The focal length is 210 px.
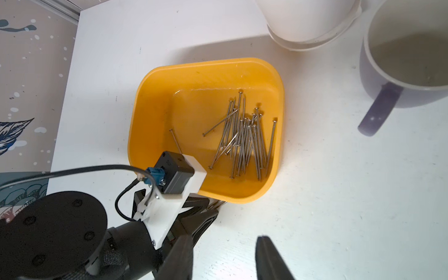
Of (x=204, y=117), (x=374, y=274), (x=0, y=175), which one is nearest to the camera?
(x=374, y=274)

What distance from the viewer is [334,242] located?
25.1 cm

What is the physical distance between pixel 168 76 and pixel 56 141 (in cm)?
44.7

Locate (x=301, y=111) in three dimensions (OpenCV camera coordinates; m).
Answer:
(0.105, -0.036, 0.280)

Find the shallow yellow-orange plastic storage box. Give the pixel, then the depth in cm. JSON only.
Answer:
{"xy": [139, 124], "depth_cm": 34.3}

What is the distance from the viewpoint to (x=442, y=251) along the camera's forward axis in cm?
21.0

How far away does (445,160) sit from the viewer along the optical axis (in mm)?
213

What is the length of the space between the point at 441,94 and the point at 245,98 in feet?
0.69

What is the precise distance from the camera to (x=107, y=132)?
46.7cm

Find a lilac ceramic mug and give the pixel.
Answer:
(438,51)

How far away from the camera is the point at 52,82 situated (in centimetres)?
59.0

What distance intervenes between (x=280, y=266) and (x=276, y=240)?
226 mm

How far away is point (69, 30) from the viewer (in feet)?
1.98

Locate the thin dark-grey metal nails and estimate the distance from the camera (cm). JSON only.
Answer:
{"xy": [241, 141], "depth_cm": 30.9}

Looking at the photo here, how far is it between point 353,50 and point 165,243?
307 mm

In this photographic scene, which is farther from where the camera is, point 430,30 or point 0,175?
point 0,175

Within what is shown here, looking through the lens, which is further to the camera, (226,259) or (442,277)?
(226,259)

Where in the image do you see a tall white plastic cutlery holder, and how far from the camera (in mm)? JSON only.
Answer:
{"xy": [304, 9], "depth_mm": 191}

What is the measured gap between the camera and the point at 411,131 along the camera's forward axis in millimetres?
226

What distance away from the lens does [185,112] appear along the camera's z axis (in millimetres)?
365

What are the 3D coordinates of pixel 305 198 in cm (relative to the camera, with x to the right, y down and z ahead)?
(10.3, 6.8, 26.9)
